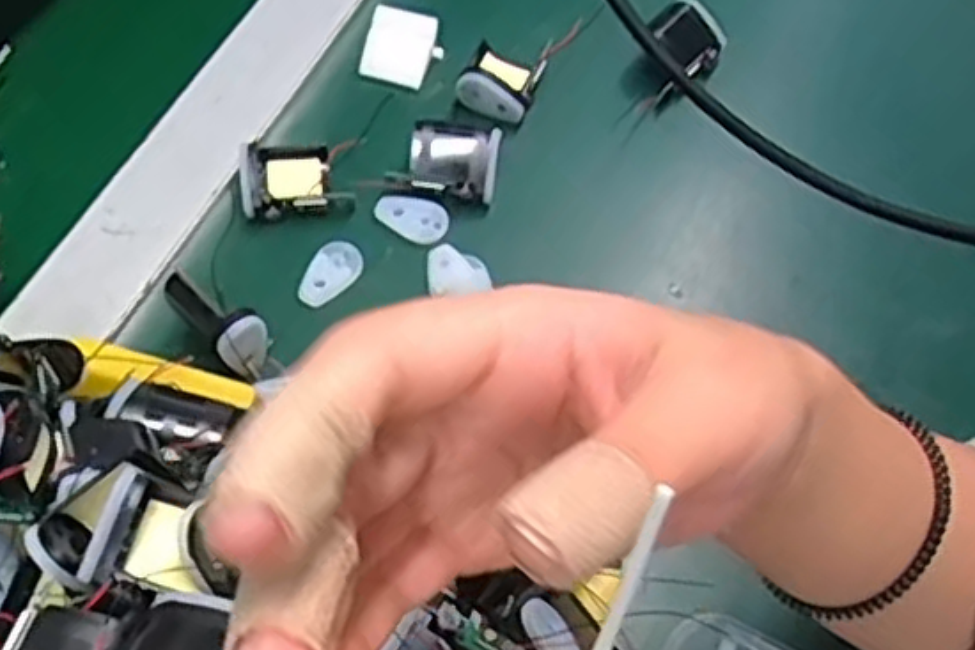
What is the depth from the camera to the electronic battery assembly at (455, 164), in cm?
48.9
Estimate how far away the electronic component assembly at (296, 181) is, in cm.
48.5
